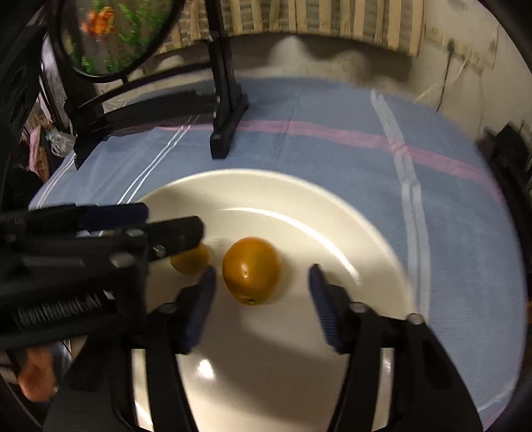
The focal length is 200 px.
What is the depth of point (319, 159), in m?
0.201
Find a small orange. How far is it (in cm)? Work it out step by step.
Location: (252, 263)
Edges: (230, 291), (274, 247)
Apparent size = √((274 - 230)² + (291 - 247)²) = 62 px
Physical size ≈ 3.8 cm
Depth = focal length · physical size / apparent size = 200 · 3.8 / 62 = 12.3 cm
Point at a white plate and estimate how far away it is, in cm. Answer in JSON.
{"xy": [263, 368], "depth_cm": 10.7}
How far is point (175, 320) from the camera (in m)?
0.070
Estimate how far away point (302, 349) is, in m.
0.112
